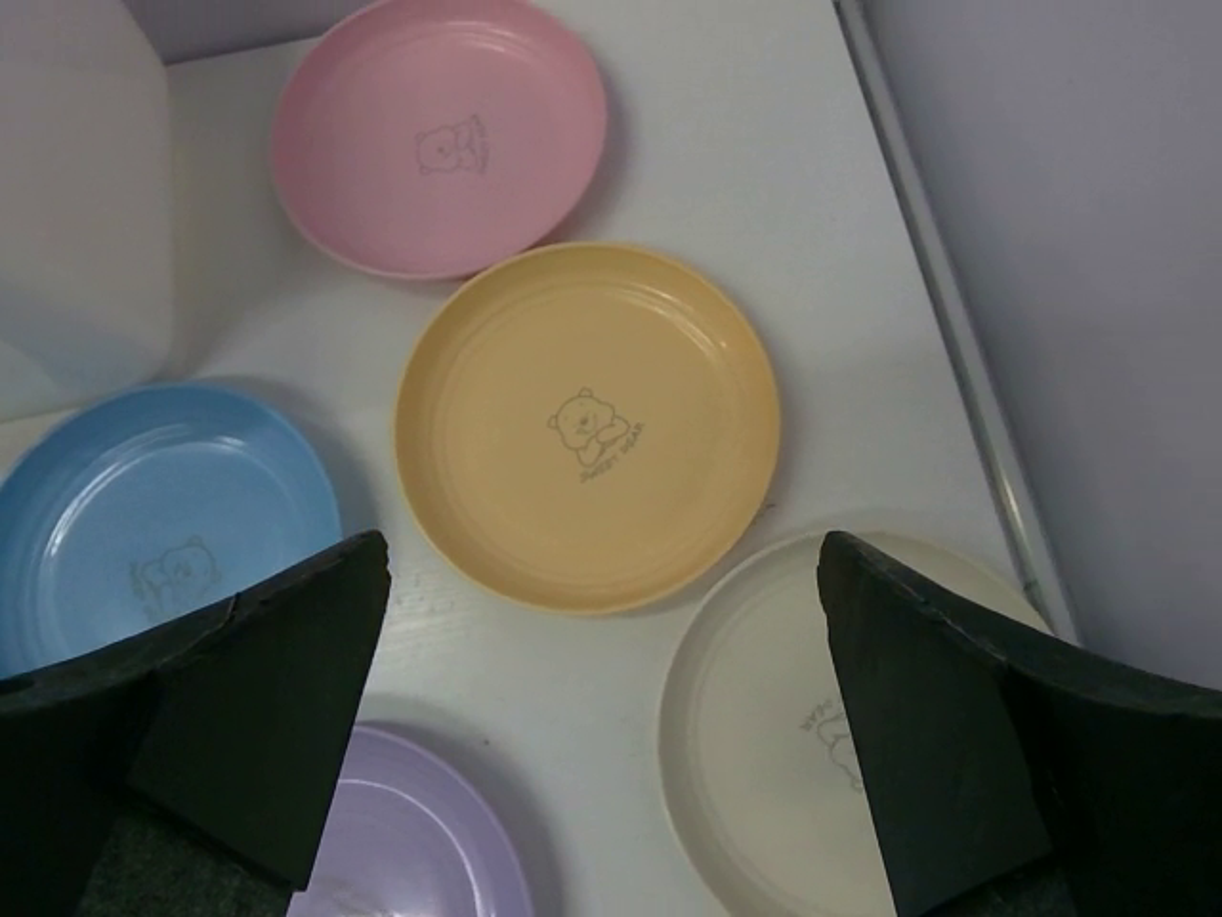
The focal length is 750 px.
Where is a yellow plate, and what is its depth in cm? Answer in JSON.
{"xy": [587, 415], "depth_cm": 40.6}
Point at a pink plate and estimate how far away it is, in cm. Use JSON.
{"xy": [440, 132], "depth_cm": 45.8}
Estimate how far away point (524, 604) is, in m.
0.360
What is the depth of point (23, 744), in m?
0.061
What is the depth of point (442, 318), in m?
0.401
